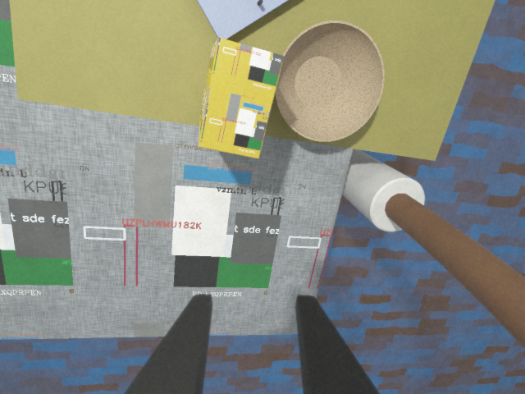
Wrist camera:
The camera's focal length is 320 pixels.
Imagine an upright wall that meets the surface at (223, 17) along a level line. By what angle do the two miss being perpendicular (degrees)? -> 0
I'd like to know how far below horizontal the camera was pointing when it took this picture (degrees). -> 66
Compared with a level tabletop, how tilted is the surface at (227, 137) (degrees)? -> 0
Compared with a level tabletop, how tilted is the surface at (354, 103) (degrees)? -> 50
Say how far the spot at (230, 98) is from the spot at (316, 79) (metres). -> 0.192
